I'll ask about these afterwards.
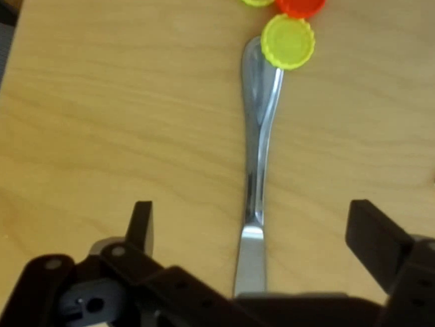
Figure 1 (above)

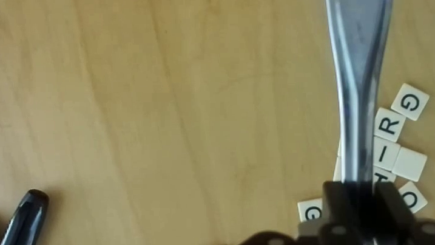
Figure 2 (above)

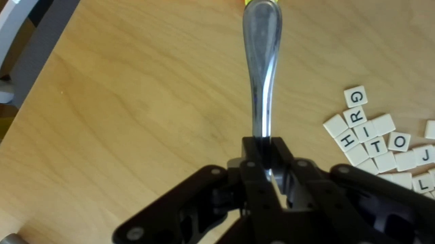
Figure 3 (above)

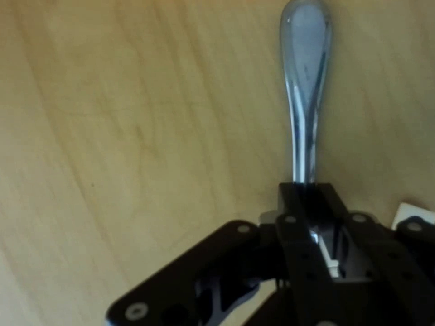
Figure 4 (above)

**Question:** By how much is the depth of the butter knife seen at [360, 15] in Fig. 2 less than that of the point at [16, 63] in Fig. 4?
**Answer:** 3.8cm.

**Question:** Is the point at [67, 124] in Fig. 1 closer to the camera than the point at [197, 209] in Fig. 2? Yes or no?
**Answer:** Yes.

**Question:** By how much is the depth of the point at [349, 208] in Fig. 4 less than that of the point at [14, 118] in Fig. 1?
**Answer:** 6.2cm.

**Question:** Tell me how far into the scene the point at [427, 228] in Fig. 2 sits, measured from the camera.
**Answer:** 12.0cm.

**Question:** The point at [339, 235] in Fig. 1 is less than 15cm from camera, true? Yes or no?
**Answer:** No.

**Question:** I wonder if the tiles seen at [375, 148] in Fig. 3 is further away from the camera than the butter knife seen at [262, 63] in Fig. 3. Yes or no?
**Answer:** Yes.

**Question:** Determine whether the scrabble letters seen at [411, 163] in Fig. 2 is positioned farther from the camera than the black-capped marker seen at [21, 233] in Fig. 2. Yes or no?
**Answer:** No.

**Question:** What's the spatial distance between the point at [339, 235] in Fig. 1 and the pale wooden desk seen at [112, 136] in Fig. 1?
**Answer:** 16.1cm.

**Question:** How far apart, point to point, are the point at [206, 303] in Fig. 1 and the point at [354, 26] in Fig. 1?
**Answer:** 20.4cm.

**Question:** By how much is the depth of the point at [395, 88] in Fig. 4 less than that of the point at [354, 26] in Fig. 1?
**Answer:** 6.8cm.

